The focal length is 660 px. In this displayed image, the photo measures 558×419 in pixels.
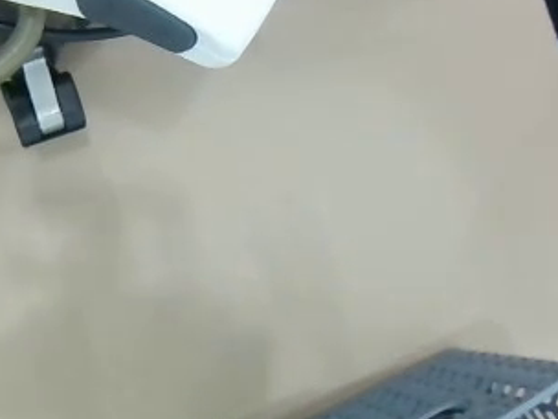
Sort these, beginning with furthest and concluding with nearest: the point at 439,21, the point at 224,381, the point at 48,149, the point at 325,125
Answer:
the point at 439,21
the point at 325,125
the point at 224,381
the point at 48,149

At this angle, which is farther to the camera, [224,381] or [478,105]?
[478,105]

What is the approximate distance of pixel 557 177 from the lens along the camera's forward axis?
17.35 inches

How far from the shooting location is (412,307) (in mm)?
399

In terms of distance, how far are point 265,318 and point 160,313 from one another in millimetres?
59

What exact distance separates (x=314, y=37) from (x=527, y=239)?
19.3 centimetres

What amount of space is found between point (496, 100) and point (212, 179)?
7.92 inches

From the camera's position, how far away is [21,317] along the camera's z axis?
12.89 inches

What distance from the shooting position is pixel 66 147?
1.117 feet

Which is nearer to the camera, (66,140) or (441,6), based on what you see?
(66,140)

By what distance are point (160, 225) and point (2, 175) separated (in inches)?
3.50

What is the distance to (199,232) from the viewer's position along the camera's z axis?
36.0cm

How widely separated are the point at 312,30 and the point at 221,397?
219 mm

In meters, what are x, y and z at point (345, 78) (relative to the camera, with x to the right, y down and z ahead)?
(0.041, -0.078, 0.393)

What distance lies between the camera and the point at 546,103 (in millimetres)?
441

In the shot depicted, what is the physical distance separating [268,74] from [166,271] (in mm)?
126

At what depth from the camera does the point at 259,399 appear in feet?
1.20

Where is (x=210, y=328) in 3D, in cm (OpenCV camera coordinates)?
(-3.7, 6.5, 35.9)

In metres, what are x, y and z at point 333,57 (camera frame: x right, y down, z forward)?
(0.033, -0.090, 0.391)

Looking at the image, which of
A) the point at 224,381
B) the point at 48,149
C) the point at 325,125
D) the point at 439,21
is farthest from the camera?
the point at 439,21

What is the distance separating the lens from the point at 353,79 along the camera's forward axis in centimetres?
39.4

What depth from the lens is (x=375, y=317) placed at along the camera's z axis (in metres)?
0.39
